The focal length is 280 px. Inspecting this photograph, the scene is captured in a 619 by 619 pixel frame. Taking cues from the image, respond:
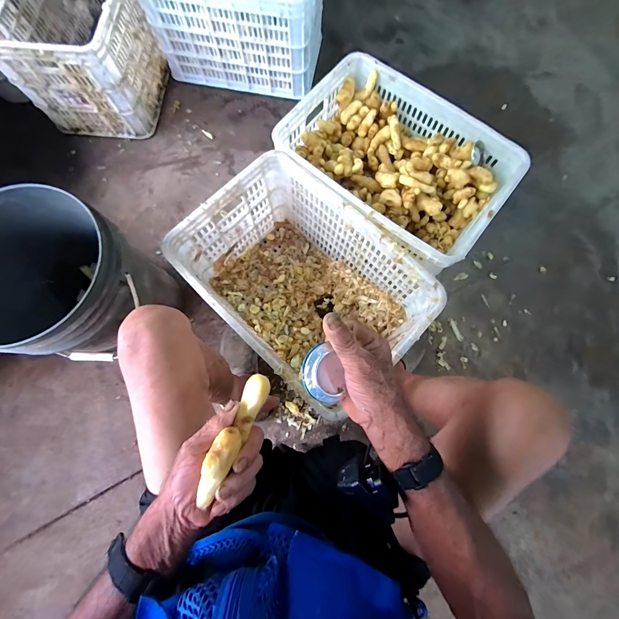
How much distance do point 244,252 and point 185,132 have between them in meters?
0.55

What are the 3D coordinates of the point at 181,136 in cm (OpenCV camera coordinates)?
(-46.3, -62.4, 101.9)

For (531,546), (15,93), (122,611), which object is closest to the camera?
(122,611)

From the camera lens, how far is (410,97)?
73.4 cm

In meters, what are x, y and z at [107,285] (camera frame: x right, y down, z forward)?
(-0.364, -0.043, 0.509)

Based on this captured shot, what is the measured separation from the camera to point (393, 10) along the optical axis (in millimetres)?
1154

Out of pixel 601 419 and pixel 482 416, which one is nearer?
pixel 482 416

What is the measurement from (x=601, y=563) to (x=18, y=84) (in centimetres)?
206.2

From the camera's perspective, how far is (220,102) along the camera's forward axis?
1046 mm

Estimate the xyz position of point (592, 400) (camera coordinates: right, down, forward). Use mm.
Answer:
(835, 267, 832)

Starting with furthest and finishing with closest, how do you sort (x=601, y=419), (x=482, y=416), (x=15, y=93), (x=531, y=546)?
(x=15, y=93)
(x=601, y=419)
(x=531, y=546)
(x=482, y=416)

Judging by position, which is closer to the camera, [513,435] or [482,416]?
[513,435]

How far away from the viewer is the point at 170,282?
0.77 metres

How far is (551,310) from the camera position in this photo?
909mm

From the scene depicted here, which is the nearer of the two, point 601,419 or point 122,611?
point 122,611

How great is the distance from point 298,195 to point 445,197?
0.39 metres

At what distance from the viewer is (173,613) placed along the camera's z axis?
0.23m

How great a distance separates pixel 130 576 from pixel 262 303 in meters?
0.64

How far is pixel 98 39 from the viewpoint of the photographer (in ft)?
2.46

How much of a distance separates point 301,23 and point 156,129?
1.946 feet

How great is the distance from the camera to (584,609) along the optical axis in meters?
0.70

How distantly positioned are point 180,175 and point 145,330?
81.3 cm

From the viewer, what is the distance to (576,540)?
0.71 meters
